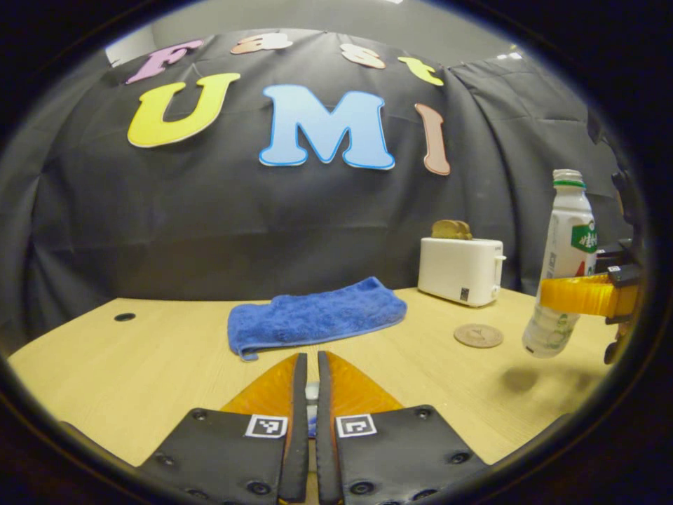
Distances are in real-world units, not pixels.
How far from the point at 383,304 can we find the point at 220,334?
32.9cm

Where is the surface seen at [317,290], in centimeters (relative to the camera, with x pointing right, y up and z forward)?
(-5.0, -11.5, 59.2)

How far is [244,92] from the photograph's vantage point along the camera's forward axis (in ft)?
1.468

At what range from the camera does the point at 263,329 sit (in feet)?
1.090

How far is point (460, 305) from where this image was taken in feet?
1.589

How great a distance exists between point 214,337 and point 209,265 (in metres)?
0.238

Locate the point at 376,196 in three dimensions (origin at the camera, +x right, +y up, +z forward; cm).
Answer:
(11.0, 17.4, 59.5)

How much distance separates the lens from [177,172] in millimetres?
435

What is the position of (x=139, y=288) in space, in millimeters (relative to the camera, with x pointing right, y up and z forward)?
(-551, -114, 450)

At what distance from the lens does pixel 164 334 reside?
1.036 ft

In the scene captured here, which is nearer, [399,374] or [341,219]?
[399,374]

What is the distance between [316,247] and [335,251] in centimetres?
5.1

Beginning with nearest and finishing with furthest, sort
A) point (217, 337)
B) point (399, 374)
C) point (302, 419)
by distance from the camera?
1. point (302, 419)
2. point (399, 374)
3. point (217, 337)

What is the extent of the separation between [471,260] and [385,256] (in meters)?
0.249

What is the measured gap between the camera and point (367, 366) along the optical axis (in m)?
0.276

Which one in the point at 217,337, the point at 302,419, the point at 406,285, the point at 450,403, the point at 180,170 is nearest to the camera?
the point at 302,419

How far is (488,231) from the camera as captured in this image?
2.292 ft

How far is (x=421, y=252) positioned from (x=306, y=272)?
329 mm

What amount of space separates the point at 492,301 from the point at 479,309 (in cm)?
8.8

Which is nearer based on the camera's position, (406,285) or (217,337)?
(217,337)

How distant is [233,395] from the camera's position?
0.640 ft

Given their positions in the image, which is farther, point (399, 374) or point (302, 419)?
point (399, 374)

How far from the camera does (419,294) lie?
596mm
